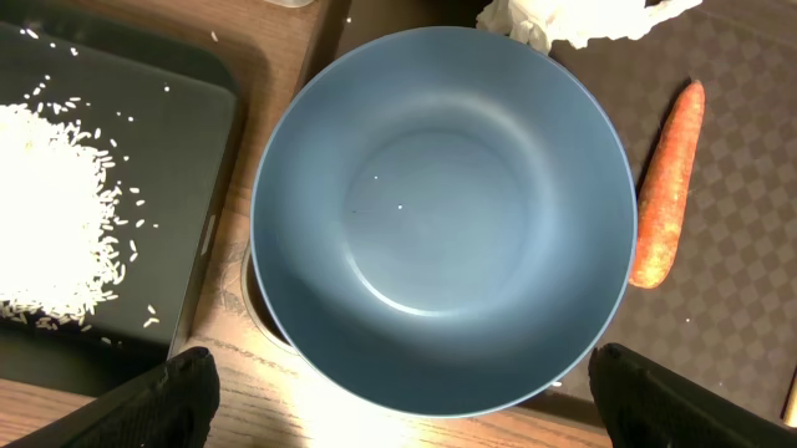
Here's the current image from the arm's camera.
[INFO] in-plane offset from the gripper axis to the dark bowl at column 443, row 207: Right 1.1 inches, down 1.1 inches
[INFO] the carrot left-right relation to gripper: Right
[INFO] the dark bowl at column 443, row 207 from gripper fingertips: 6.5 inches
